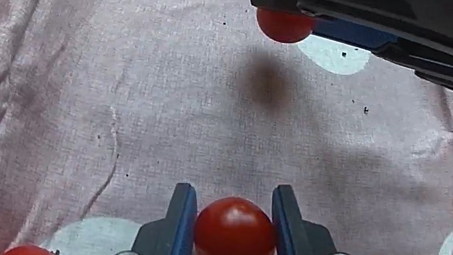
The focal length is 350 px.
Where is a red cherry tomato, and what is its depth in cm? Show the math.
Location: (280, 26)
Endpoints: (258, 23), (311, 31)
Apparent size = sqrt((311 - 258)**2 + (31 - 23)**2) = 54 px
Physical size ~ 2.5 cm
Distance = focal length * physical size / apparent size = 350 * 2.5 / 54 = 16.2 cm
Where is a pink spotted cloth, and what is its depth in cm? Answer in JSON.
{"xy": [7, 59], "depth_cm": 9.5}
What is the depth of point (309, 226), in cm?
9.7
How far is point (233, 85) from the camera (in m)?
0.162
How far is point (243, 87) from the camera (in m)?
0.164
